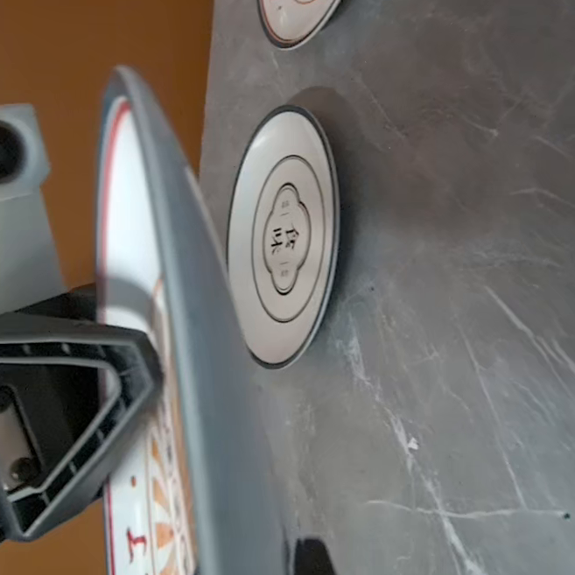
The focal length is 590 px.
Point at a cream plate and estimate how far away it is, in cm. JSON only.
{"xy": [281, 223], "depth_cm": 45.6}
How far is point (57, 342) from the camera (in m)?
0.174
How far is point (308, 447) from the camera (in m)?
0.403
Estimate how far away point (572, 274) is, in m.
0.231
